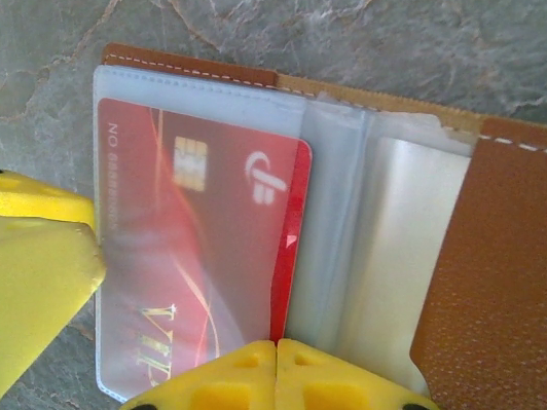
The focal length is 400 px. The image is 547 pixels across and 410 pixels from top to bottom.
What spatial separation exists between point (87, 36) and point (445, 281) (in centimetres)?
12.6

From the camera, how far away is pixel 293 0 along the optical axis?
82 mm

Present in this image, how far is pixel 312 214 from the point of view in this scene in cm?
8.3

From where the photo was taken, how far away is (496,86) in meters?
0.063

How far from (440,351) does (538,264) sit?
2.3 cm

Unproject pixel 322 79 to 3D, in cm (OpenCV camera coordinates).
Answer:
(1.0, -2.5, 8.1)

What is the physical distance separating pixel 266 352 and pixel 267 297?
13 millimetres

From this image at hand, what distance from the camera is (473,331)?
6.7 cm

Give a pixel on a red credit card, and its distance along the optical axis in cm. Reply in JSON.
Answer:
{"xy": [203, 233], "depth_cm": 9.4}

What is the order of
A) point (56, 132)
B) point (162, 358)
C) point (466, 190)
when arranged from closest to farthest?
point (466, 190)
point (162, 358)
point (56, 132)

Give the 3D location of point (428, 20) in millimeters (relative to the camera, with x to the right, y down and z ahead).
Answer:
(26, -31, 67)

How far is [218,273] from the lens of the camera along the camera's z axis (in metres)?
0.095

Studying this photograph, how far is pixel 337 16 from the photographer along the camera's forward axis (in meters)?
0.077

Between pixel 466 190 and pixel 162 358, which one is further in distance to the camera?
pixel 162 358

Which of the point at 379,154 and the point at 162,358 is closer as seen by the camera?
the point at 379,154

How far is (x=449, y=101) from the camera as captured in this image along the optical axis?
0.220ft

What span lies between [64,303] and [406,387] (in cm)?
7.1

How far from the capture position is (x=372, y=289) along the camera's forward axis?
0.080m
